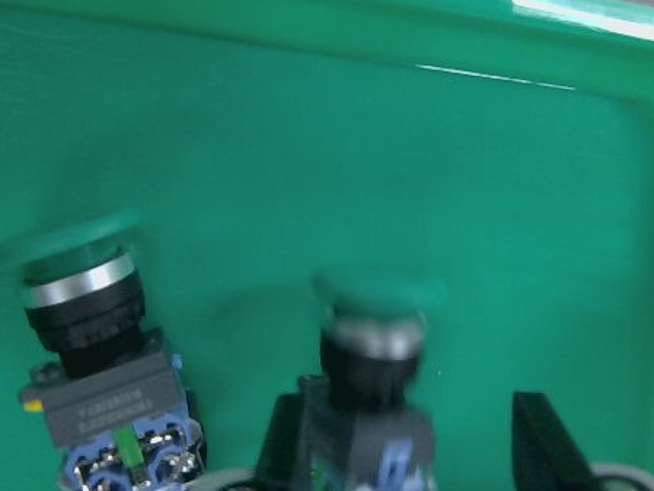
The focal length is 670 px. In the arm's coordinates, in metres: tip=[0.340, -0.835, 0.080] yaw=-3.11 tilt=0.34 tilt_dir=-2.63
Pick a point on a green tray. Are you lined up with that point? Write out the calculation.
Green tray: pixel (297, 104)
Where the gripper would land: (389, 418)
Error right in the picture ≈ -0.014 m
Error up in the picture ≈ 0.090 m
Picture right, in the arm's axes = (cos(yaw), sin(yaw)) = (cos(-3.11), sin(-3.11)) = (-1.000, -0.032)
Picture up, in the arm's axes = (-sin(yaw), cos(yaw)) = (0.032, -1.000)
Move = error right * picture right + error up * picture up = -0.014 * (-1.000, -0.032) + 0.090 * (0.032, -1.000) = (0.017, -0.090) m
New position = tip + move = (0.340, -0.835) + (0.017, -0.090) = (0.357, -0.925) m
Distance to move = sqrt(0.017^2 + (-0.090)^2) = 0.092 m
Lined up (within 0.02 m)? 0.092 >= 0.02, so no
